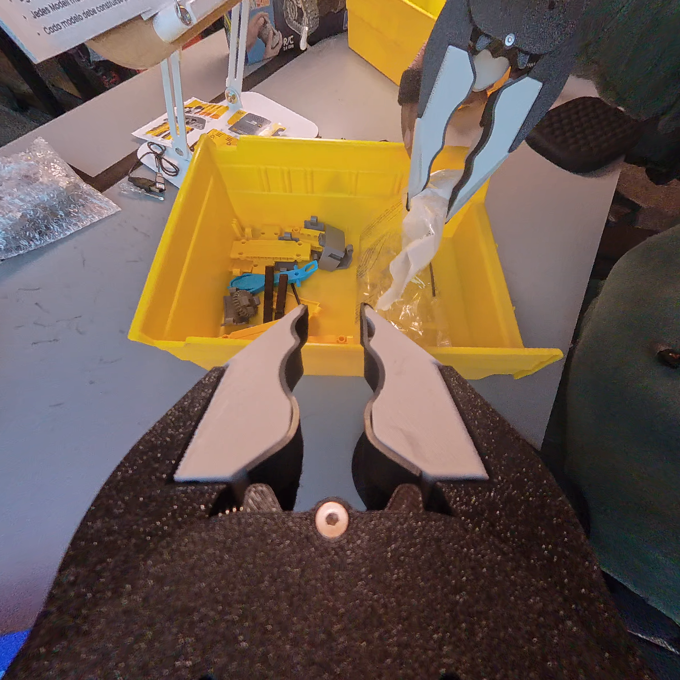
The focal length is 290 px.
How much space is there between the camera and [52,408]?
0.255m

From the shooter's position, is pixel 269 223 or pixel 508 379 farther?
pixel 269 223

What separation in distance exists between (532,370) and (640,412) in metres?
0.104

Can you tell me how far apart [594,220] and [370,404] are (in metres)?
0.484

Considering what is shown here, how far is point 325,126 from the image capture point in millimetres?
446

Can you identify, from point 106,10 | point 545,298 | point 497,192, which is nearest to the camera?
point 106,10

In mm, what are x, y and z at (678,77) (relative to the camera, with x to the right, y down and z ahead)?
(308, -239, 260)

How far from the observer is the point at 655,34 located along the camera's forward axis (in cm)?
23.7

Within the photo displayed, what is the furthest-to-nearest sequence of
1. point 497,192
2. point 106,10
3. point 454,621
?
point 497,192, point 106,10, point 454,621

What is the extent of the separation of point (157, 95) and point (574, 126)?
2.163ft

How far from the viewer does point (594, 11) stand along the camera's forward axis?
234 millimetres

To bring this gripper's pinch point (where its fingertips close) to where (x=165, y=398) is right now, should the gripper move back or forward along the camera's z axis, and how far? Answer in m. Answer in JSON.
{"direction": "forward", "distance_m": 0.111}

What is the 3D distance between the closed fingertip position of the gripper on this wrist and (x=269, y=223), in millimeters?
243

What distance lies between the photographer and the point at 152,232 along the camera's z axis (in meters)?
0.344

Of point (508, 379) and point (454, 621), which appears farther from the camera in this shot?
point (508, 379)

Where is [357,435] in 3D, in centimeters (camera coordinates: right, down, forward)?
(1.6, 8.6, 25.7)

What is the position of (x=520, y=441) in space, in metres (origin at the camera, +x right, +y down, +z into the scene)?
(0.045, 0.025, 0.071)

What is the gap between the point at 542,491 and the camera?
61 millimetres

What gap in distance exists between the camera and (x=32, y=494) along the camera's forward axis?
0.744 feet

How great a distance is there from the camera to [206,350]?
193 mm

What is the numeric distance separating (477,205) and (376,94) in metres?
0.341

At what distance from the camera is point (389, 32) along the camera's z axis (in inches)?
18.07

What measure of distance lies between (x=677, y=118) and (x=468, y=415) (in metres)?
0.445

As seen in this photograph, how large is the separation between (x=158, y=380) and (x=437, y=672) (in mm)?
298

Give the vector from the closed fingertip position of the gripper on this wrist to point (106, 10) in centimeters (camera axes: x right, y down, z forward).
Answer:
(-16.2, -21.5, 4.6)

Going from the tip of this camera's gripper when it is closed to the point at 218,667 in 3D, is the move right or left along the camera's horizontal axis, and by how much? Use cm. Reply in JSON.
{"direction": "left", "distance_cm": 1.6}

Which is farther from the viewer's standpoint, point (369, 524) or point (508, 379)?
point (508, 379)
